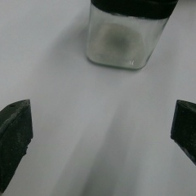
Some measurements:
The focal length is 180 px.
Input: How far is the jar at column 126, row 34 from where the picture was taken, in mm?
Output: It's 167 millimetres away.
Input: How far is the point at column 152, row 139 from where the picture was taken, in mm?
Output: About 164 millimetres.
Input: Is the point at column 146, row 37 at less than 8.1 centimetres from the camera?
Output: nope
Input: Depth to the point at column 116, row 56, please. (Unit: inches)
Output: 7.5 inches, roughly.
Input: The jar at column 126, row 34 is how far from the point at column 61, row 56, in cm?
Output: About 8.1 centimetres.
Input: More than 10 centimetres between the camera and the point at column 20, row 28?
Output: yep
